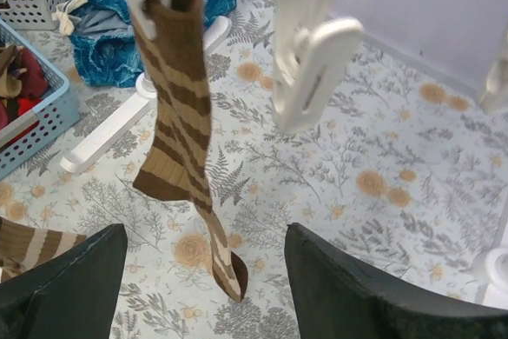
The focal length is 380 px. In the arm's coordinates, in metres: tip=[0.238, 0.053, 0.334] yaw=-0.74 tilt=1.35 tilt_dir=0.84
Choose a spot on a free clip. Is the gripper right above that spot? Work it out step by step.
Free clip: pixel (308, 65)
Spot straight below the gripper: (219, 326)
Error right in the picture ~ 0.032 m
Error up in the picture ~ 0.024 m
Picture right, in the arm's axes = (cos(yaw), sin(yaw)) = (cos(-0.74), sin(-0.74)) = (0.738, -0.674)
Picture up, in the arm's axes = (-sin(yaw), cos(yaw)) = (0.674, 0.738)
Move = error right * picture right + error up * picture up = 0.032 * (0.738, -0.674) + 0.024 * (0.674, 0.738) = (0.040, -0.004) m
New position = tip + move = (0.238, 0.053) + (0.040, -0.004) = (0.278, 0.049) m
Distance to move = sqrt(0.040**2 + (-0.004)**2) = 0.040 m
Lined up (within 0.02 m)? 0.040 >= 0.02, so no
